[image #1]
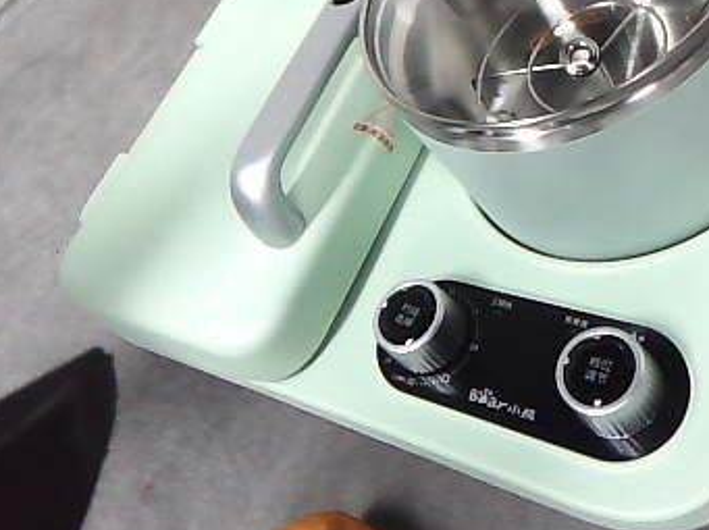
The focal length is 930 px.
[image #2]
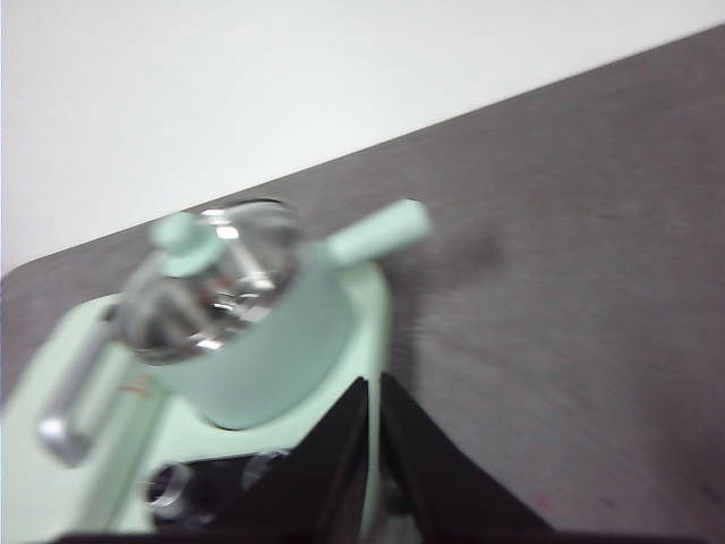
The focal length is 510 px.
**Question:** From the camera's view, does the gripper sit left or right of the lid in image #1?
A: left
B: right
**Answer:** A

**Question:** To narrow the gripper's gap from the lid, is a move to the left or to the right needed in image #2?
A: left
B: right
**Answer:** A

